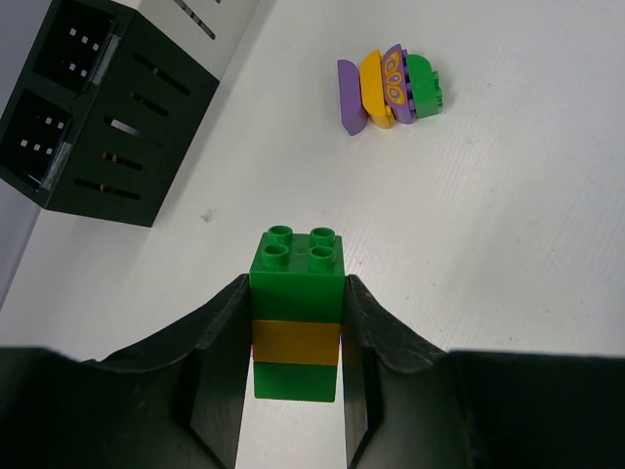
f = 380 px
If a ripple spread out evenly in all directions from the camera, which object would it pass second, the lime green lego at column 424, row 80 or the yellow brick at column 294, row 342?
the lime green lego
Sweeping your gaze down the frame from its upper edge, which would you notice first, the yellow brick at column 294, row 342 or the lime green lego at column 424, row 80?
the lime green lego
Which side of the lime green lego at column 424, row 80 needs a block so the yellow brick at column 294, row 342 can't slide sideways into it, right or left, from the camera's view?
left
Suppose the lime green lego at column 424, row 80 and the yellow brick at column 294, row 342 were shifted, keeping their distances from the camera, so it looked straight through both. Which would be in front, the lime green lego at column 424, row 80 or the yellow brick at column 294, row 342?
the yellow brick
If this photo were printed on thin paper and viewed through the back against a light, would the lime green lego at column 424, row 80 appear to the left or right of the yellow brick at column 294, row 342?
left
